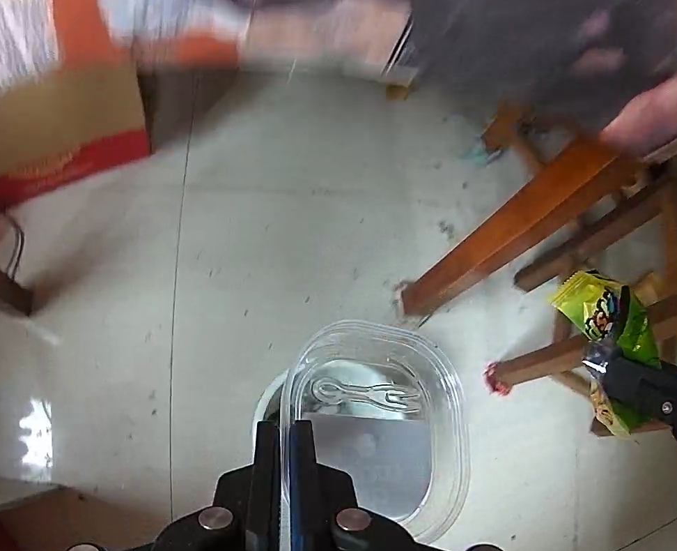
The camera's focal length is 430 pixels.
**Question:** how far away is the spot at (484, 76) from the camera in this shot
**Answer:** approximately 19.3 centimeters

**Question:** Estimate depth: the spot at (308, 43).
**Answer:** approximately 17.1 centimeters

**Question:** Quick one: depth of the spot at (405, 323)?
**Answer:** approximately 73.5 centimeters

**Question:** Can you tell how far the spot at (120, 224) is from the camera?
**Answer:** approximately 67.2 centimeters

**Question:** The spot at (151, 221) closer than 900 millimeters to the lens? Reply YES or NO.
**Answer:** YES

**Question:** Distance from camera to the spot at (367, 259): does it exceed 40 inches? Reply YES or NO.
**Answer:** NO

